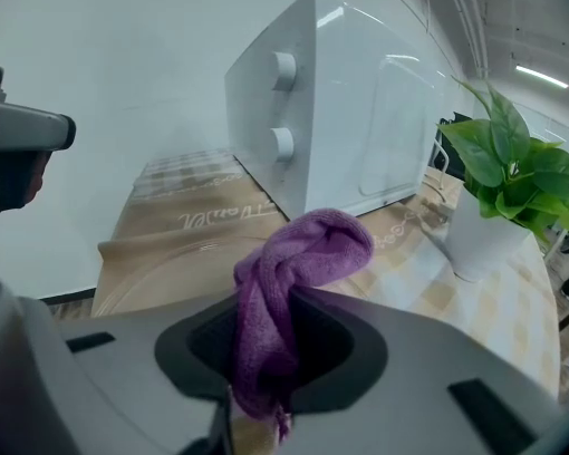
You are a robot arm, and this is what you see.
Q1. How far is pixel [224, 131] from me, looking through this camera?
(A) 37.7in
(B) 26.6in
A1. B

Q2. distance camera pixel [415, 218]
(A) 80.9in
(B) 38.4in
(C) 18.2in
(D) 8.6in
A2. D

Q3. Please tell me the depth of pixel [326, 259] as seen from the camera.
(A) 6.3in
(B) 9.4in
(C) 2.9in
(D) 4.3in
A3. D

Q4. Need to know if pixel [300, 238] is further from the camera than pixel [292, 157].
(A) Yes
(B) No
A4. B

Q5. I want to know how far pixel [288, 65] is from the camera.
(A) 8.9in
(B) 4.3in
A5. B

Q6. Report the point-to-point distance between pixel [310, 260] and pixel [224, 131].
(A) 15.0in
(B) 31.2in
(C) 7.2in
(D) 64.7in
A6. B

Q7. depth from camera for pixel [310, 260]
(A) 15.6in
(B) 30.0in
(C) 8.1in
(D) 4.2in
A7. D

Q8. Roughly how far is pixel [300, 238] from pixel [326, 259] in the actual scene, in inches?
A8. 0.9in

